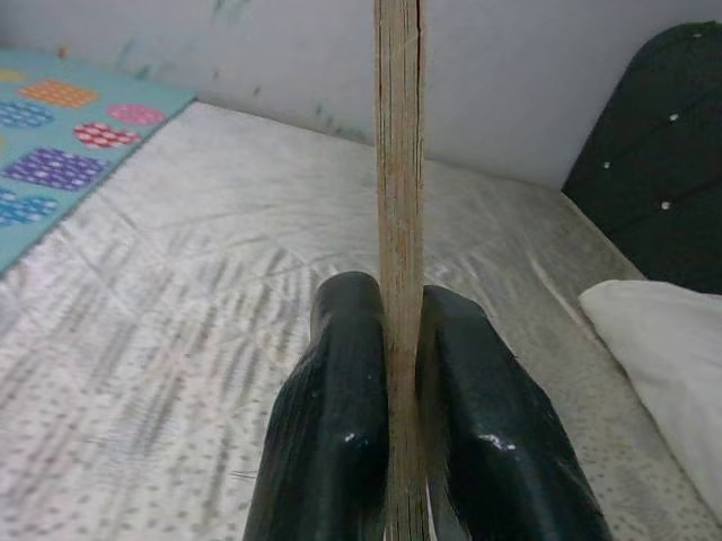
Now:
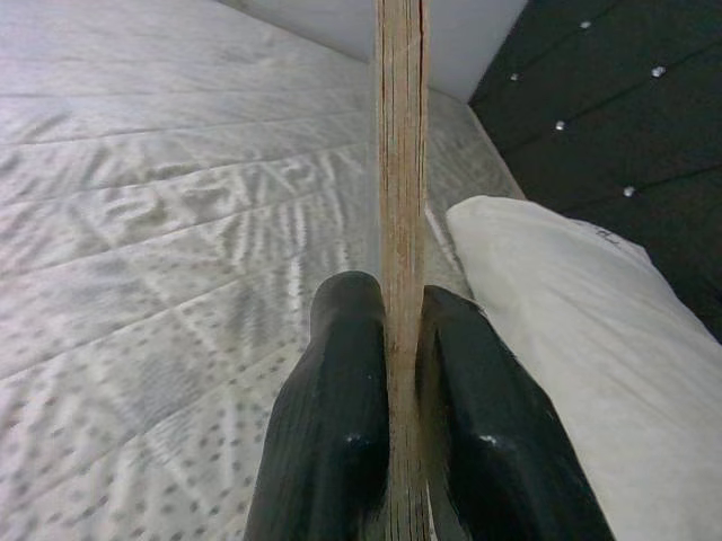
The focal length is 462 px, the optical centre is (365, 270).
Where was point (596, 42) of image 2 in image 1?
[688, 131]
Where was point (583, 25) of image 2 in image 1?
[672, 117]
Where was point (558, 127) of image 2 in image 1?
[665, 207]
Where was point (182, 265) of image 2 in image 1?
hidden
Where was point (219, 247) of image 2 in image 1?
hidden
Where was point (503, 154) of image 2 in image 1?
[608, 235]
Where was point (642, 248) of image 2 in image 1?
out of view
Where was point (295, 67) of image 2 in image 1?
hidden
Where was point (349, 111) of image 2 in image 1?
[468, 214]
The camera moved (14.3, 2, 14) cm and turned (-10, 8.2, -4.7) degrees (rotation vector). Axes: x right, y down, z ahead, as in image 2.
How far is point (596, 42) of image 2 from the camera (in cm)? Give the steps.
In image 1: (688, 131)
Lens distortion: small
With the camera's turn undone = (688, 131) rotated by (10, -8.2, 4.7) degrees = (627, 79)
Parallax in y = 79 - 42 = 37 px
Pixels from centre = 79 - 270 = -191 px
Depth = (focal length · move down - pixels from centre · move ahead) / parallax = (462 · 2 - (-191) · 14) / 37 = (924 - (-2674)) / 37 = 3598 / 37 = 97.2 cm
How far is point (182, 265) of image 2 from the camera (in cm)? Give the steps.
In image 1: hidden, so can't triangulate
Estimated depth ≈ 50.3 cm
